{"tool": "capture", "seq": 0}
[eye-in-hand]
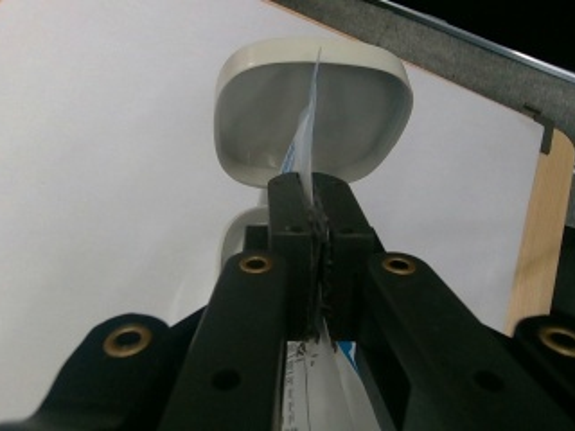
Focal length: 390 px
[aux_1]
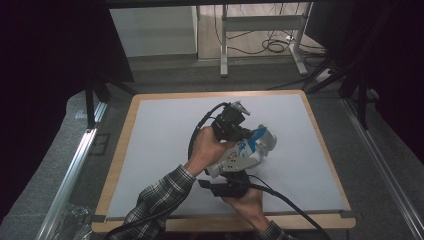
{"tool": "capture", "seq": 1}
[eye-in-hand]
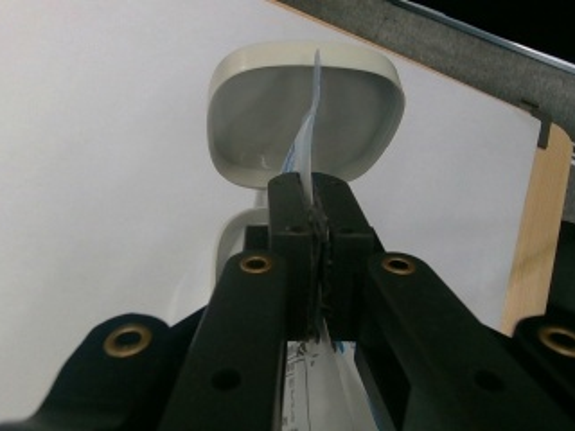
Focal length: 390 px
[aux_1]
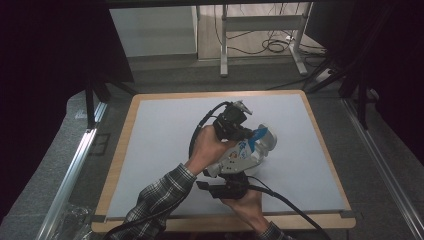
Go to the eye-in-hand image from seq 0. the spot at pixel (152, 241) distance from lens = 10.8 inches
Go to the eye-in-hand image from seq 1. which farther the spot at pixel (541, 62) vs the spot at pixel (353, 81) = The spot at pixel (541, 62)
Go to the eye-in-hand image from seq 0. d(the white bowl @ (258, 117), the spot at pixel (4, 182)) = 9.1 inches
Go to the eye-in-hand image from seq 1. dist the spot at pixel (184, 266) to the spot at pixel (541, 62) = 60.6 inches
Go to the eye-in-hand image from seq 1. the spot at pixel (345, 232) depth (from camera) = 3.5 inches
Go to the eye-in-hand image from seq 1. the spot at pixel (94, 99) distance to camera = 12.5 inches
